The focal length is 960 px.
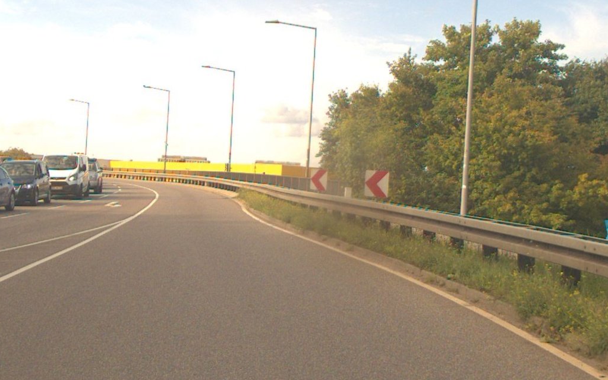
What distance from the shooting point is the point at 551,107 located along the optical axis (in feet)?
143

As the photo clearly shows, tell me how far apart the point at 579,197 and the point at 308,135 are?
18780mm

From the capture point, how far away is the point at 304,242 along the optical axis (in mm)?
19242

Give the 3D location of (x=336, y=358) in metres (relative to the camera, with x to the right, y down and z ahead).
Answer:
(0.25, 1.28, 7.74)

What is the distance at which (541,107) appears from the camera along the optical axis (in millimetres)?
42253

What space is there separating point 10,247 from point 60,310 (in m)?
7.97

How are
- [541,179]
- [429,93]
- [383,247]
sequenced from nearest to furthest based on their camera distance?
[383,247], [541,179], [429,93]

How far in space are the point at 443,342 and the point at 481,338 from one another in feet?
1.29

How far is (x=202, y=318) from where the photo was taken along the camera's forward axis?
31.3 feet

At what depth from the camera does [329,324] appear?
9.33 m

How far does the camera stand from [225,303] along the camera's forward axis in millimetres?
10572

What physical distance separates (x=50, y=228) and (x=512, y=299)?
49.6 ft

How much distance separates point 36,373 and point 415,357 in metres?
3.03

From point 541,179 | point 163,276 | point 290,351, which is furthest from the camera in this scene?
point 541,179

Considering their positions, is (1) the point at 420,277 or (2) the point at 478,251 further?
(2) the point at 478,251

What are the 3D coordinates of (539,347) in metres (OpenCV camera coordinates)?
(2.04, 1.30, 8.56)

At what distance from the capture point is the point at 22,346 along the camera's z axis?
7.80 metres

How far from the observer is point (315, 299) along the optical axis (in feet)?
36.7

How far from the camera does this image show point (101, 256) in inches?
615

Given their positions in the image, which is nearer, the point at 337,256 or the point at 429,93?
the point at 337,256

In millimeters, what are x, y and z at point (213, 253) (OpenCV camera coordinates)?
(-1566, 1043, 16427)

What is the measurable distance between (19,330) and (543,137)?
1152 inches
